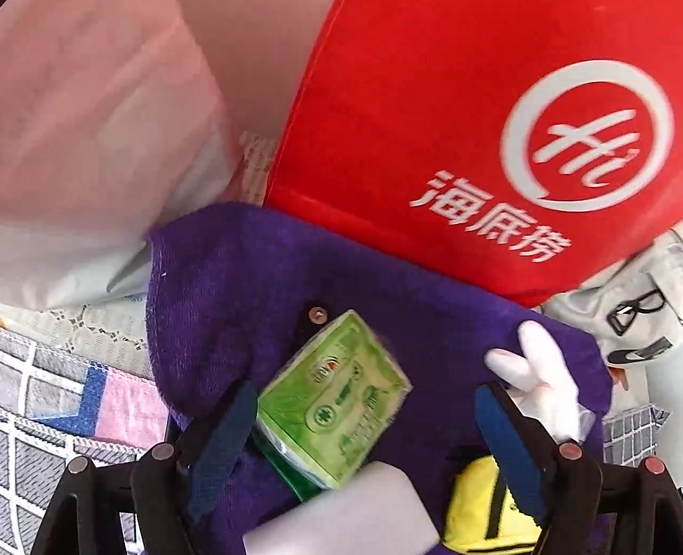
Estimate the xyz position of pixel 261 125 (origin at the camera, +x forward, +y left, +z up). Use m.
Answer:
(0.217, 0.060, 0.111)

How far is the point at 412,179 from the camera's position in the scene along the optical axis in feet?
0.459

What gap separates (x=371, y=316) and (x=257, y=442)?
98 mm

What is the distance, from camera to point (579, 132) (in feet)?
0.314

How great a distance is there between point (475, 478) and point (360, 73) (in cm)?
20.2

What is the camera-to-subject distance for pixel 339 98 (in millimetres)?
111

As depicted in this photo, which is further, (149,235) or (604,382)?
(604,382)

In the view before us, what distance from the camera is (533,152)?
0.112m

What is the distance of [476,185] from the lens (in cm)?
13.5

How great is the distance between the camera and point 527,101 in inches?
3.66

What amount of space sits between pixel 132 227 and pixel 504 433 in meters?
0.152

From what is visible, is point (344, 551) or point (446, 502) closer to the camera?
point (344, 551)

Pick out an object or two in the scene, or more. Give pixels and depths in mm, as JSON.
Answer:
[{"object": "green tissue pack", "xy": [331, 399], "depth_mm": 138}, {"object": "white sponge block", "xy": [342, 540], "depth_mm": 103}]

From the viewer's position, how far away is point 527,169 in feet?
0.393

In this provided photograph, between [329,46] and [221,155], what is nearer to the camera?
[329,46]

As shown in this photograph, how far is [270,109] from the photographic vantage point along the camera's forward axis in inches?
8.12

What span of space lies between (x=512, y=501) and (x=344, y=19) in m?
0.251

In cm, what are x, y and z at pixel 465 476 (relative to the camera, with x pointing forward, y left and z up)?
(14.9, -6.8, -11.1)
